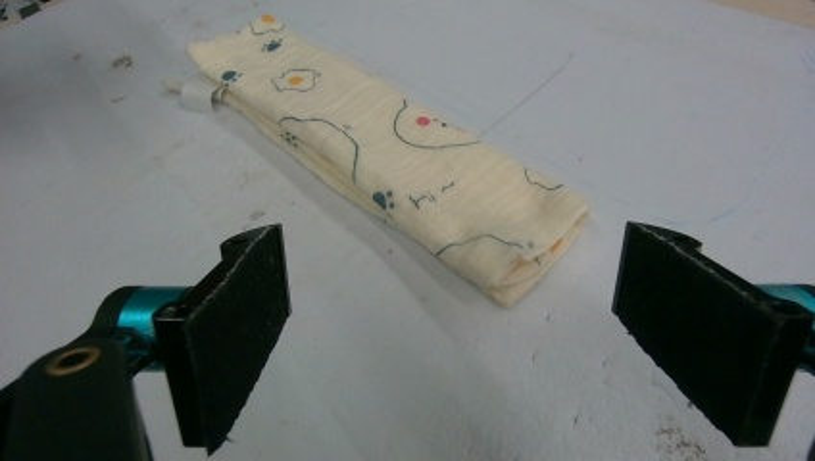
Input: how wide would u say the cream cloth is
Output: approx. 67 mm
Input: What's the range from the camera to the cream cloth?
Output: approx. 195 mm
